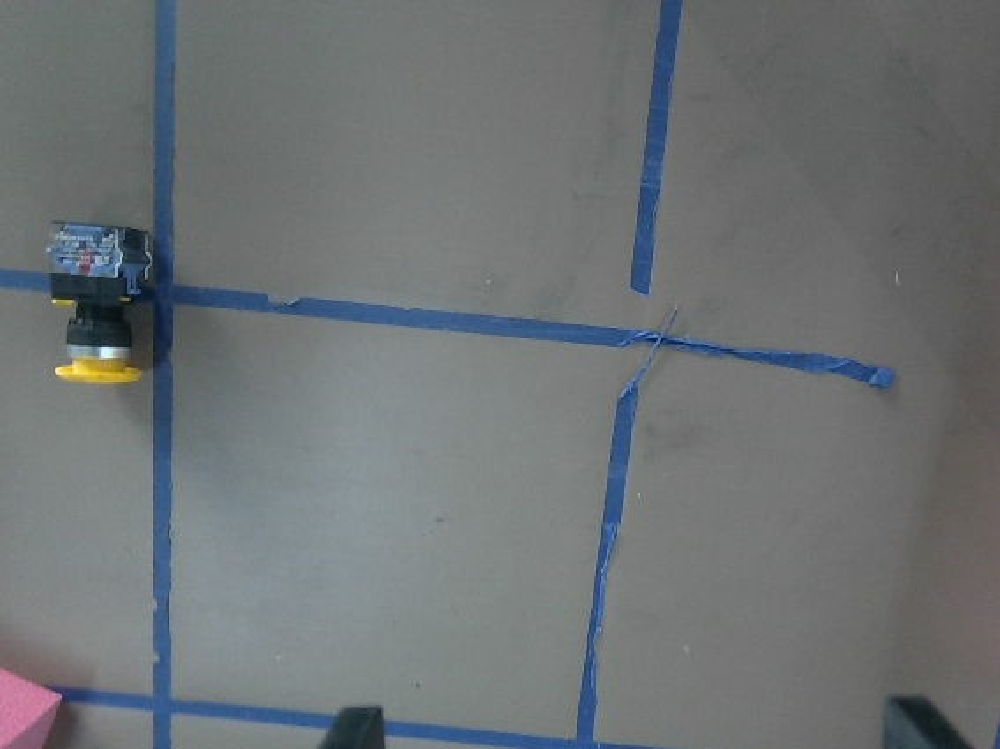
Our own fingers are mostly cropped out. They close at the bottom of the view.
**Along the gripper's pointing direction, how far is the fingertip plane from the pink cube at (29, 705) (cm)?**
about 27.6 centimetres

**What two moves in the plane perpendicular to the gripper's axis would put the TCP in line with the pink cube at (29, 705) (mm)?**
left by 313 millimetres, then down by 127 millimetres

